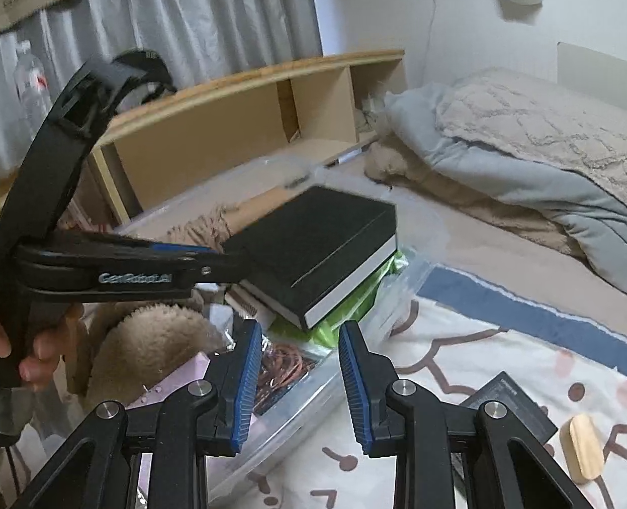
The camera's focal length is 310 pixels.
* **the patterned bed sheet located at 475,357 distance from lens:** 33.5cm
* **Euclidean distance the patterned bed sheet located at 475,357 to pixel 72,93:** 43.7cm
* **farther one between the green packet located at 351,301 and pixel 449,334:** pixel 449,334
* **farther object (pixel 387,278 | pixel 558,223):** pixel 558,223
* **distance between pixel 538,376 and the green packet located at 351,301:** 26.7cm
